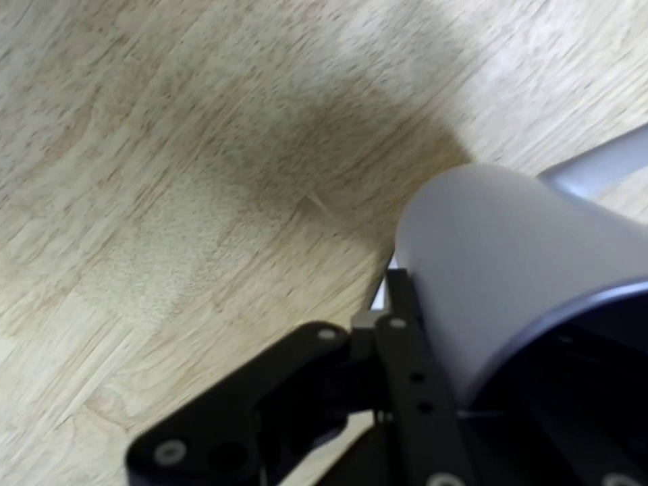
Operator: Need depth of pixel (x=154, y=209) from the camera. I need it in metres. Format: JSON
Robot: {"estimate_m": 0.252}
Operator: How far off is pixel (x=76, y=194) from whoever took this picture? I need it in metres. Format: JSON
Robot: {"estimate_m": 0.246}
Operator: How far is pixel (x=154, y=209) away from pixel (x=235, y=275)? I need it in metres. Format: JSON
Robot: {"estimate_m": 0.054}
Operator: What is the distance between pixel (x=580, y=254) and pixel (x=76, y=194), measured point to point? I need it in metres. Format: JSON
Robot: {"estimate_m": 0.227}
Operator: Which is further off, pixel (x=44, y=265) or pixel (x=570, y=208)? Format: JSON
Robot: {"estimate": "pixel (x=44, y=265)"}
Operator: What distance is pixel (x=78, y=372) from the camera at? I need it in metres. Format: JSON
Robot: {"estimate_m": 0.296}
